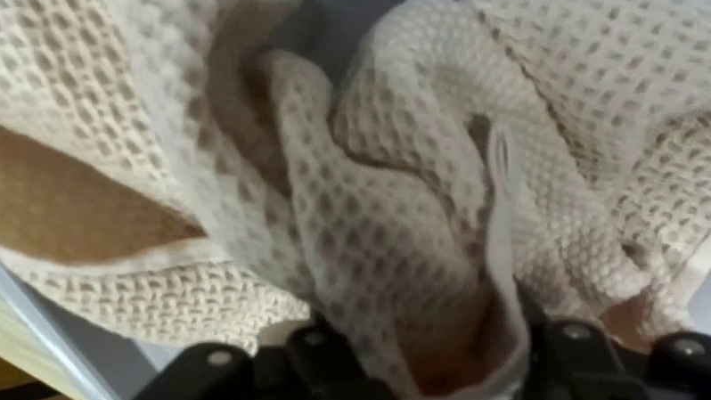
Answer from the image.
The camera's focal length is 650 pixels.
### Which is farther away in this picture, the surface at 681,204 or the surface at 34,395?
The surface at 34,395.

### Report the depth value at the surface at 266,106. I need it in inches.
5.3 in.

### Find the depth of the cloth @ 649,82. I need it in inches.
5.5 in.

